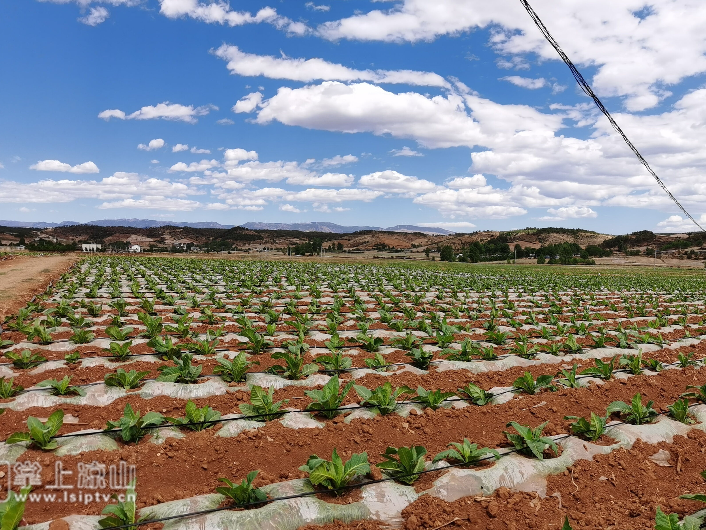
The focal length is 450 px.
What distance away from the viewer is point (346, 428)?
5.39 meters

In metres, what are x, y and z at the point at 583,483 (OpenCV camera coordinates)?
(2.25, 2.12, 4.18)

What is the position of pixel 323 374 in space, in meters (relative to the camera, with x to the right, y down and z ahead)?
(-0.45, 1.75, 7.23)

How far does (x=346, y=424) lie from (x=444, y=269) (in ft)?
125

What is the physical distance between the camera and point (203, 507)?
3.74 m

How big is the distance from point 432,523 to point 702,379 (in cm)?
665

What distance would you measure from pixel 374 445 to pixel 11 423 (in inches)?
165

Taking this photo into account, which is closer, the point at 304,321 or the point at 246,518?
the point at 246,518

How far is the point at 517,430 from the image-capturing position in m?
4.75

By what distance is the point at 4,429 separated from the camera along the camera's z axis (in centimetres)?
535

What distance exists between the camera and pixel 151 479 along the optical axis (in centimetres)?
439

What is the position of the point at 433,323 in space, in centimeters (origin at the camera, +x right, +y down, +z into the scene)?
(207, 149, 1125)

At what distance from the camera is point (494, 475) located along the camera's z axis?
13.8 ft

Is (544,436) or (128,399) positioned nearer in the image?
(544,436)

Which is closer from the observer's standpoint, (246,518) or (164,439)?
(246,518)

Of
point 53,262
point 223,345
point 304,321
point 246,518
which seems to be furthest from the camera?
point 53,262

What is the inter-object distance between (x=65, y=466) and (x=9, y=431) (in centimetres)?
136

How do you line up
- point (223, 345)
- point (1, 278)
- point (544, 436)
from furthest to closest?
point (1, 278) > point (223, 345) > point (544, 436)

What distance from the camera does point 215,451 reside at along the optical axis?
16.0ft

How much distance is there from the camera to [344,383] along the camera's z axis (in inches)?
270

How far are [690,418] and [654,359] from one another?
239 cm

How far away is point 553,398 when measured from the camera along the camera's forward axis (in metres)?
6.19

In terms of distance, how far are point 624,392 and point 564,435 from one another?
7.67ft
